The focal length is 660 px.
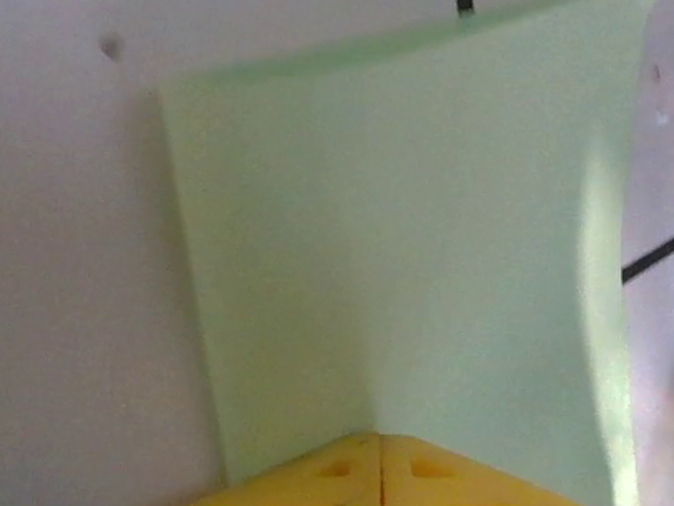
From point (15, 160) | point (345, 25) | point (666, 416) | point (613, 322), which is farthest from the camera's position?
point (666, 416)

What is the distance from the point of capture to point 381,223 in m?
0.093

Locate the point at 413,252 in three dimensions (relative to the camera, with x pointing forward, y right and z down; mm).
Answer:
(98, 11, 0)

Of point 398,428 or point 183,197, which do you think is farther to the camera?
point 398,428

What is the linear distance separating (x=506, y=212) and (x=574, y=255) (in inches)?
0.96

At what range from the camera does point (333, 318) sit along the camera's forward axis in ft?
0.294

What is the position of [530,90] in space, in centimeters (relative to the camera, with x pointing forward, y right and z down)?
(11.1, 3.3, -2.8)

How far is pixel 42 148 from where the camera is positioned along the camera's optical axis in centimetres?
6.4

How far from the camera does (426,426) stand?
0.105m

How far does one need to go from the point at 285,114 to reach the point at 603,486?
0.117m

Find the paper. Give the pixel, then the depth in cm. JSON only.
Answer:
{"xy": [415, 225], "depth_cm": 9.7}

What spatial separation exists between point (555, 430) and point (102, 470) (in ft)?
0.297

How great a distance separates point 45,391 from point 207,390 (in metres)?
0.018

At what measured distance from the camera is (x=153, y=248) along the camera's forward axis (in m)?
0.072

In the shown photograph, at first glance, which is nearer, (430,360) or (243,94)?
(243,94)

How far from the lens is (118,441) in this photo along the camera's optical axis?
0.073 metres

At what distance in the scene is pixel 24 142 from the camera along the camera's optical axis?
0.063 metres

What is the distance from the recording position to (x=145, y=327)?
0.073m
